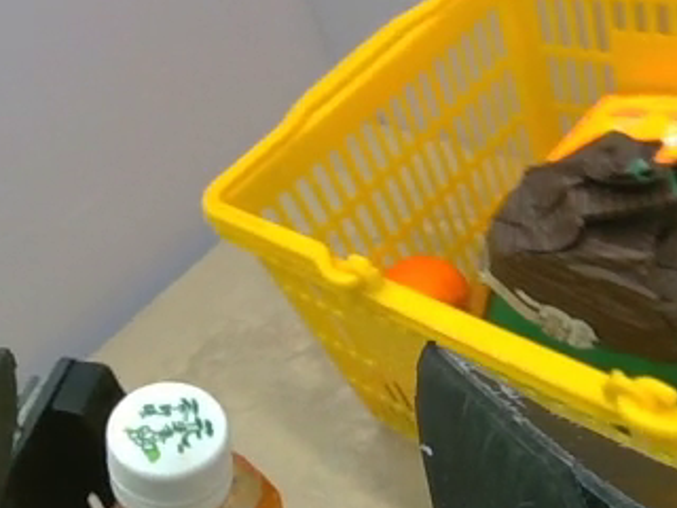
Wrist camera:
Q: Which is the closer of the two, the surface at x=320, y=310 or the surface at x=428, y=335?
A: The surface at x=428, y=335.
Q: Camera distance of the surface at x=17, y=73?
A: 0.724 metres.
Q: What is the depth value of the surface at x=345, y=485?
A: 0.621 metres.
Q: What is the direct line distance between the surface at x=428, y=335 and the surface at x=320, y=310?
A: 0.140 metres.
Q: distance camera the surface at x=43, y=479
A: 0.240 metres.
